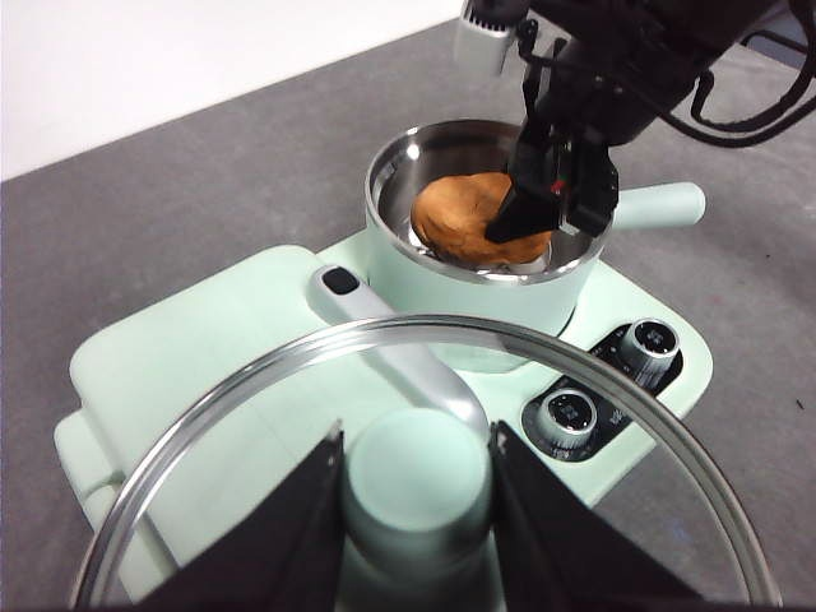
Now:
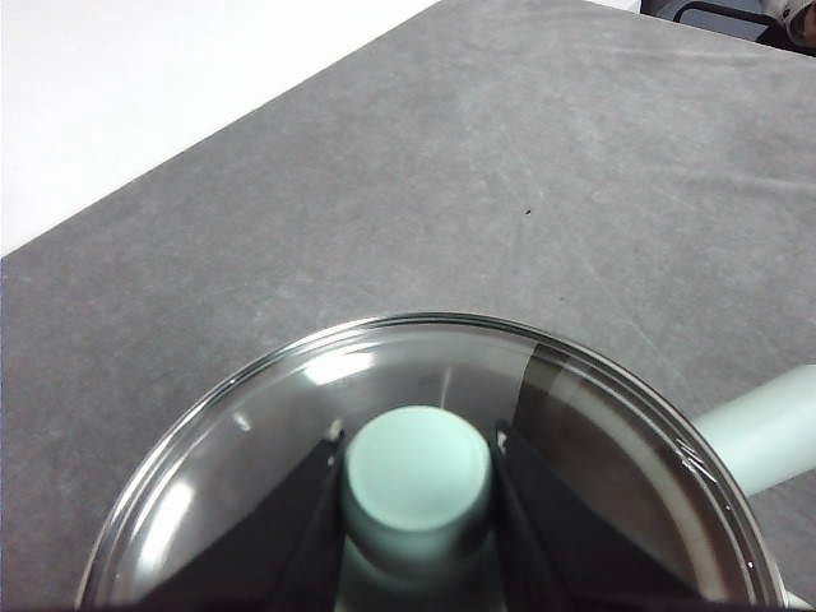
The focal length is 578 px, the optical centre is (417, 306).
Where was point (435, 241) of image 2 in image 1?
hidden
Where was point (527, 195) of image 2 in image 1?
hidden
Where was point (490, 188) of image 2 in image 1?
hidden
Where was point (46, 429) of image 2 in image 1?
[262, 190]
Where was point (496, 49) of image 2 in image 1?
hidden
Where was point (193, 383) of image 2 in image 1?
[346, 184]
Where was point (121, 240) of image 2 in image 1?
[302, 103]
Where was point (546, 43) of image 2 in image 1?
hidden
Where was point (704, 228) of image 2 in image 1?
[682, 162]
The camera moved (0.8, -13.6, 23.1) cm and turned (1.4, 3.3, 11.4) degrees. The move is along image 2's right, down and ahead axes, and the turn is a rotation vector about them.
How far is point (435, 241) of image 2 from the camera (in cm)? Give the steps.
In image 1: hidden, so can't triangulate
Depth by eye ≈ 42.5 cm
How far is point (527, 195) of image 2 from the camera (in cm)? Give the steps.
In image 1: hidden, so can't triangulate
Depth by eye ≈ 45.6 cm
